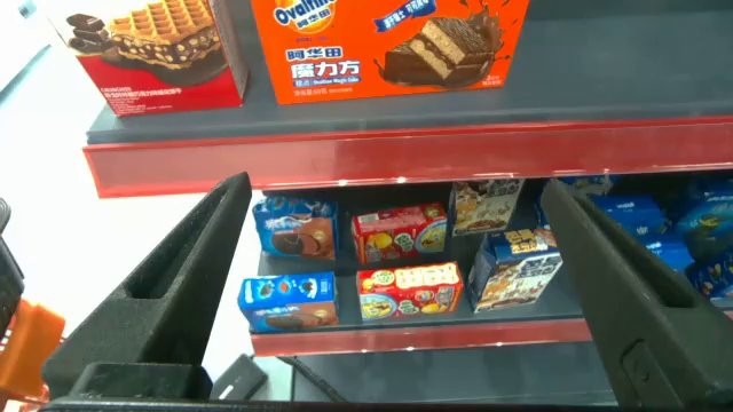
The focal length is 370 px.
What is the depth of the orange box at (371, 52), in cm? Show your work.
Actual size ≈ 16.9 cm
Opposite edges: (265, 52), (513, 52)
Size in pixels = 513 - 265 = 248 px
Depth = focal length × actual size / size in pixels = 370 × 16.9 / 248 = 25.2 cm
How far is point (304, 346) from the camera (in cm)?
58.1
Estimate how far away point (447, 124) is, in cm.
26.2
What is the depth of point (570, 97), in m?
0.265
